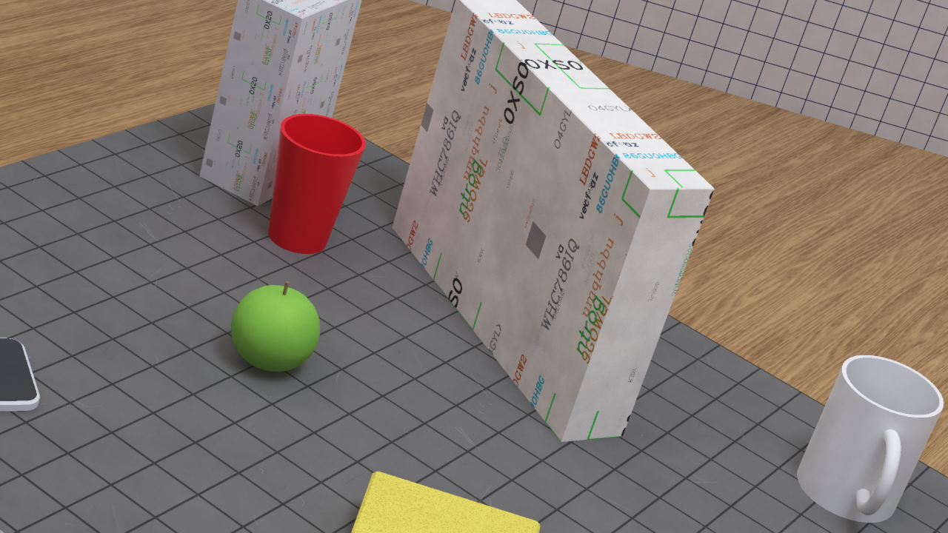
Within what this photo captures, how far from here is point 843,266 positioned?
328.9 centimetres

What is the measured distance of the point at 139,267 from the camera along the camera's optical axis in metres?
1.395

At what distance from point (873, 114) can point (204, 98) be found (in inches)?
56.53

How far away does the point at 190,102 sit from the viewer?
3169 mm

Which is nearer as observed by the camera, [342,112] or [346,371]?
[346,371]

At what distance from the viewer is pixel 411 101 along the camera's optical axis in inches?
134.11

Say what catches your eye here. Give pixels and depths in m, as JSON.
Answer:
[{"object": "cup", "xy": [312, 180], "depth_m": 1.435}, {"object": "mug", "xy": [869, 438], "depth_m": 1.324}]

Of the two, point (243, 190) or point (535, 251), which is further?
point (243, 190)

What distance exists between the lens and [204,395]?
1.276 m

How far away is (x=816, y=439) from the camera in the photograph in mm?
1363

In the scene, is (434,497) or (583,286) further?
(583,286)

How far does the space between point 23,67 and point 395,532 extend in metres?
2.145

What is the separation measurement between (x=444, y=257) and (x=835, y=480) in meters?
0.352

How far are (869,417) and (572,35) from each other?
2.579 metres

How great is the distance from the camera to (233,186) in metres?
1.526

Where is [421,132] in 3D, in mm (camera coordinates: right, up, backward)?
(-42, 107, -1503)

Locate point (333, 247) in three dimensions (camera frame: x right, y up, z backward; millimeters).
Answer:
(-112, 15, -1498)

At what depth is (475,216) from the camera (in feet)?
4.710
